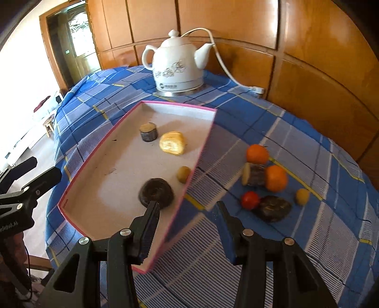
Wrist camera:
Which is nearer to us in this shot, point (195, 141) or the tomato at (250, 200)? the tomato at (250, 200)
Where along the depth axis is point (186, 176), counting from the camera? (in cm) approximately 20.1 cm
Let me know how far beyond point (219, 252) point (260, 88) sits along the viewing direction. (in cm) approximately 20.1 cm
Is it the case that point (72, 200) lies farther from the camera than the kettle at (176, 69)? no
Tell me how far into the scene point (81, 210) sits, measured from the camera. (in cm) approximately 19.4 cm
